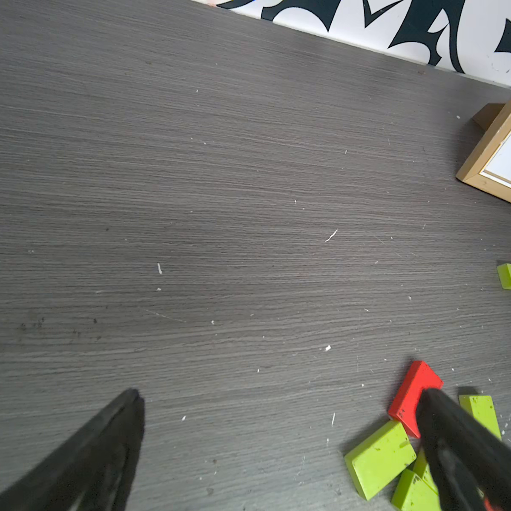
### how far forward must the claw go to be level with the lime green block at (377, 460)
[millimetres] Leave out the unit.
77

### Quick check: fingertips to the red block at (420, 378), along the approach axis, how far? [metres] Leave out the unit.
0.133

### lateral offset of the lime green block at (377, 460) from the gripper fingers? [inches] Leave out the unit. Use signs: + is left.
-3.4

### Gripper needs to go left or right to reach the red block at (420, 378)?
right

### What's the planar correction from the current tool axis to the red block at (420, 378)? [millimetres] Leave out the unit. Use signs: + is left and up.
[-142, -149]

